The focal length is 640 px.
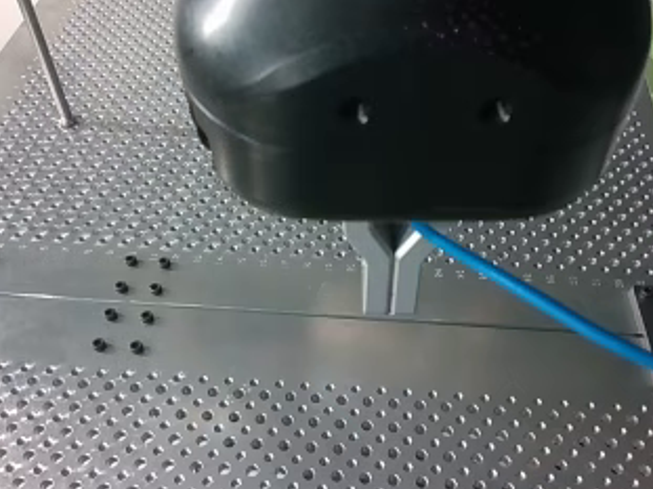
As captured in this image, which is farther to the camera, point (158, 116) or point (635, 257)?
point (158, 116)

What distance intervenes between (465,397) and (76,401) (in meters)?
0.30

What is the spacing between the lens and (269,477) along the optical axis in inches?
17.54

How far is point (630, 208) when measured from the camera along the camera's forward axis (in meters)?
0.63

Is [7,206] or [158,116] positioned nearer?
[7,206]

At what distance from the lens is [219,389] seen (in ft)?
1.62

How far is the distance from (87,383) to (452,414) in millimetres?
284

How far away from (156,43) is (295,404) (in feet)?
1.79

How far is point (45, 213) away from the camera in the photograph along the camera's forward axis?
0.62 meters

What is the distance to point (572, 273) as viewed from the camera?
1.879ft

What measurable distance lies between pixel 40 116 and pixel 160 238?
0.24m

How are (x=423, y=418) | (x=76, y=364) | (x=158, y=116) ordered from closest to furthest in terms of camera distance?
(x=423, y=418)
(x=76, y=364)
(x=158, y=116)

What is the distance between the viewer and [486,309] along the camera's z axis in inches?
21.44

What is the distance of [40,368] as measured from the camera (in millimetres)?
506

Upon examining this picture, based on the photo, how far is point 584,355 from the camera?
0.51m

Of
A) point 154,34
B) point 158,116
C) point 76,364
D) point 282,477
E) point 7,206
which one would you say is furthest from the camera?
point 154,34

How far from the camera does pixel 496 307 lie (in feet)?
1.79

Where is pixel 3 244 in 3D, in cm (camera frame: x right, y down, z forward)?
(-29.6, 0.0, 59.5)

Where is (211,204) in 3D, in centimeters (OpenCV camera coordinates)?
(-11.3, -3.9, 63.2)

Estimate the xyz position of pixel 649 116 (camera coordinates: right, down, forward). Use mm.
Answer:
(370, -146, 729)

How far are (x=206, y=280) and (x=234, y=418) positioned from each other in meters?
0.14

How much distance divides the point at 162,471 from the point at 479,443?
0.23 meters

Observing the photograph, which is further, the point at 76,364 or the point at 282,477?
the point at 76,364
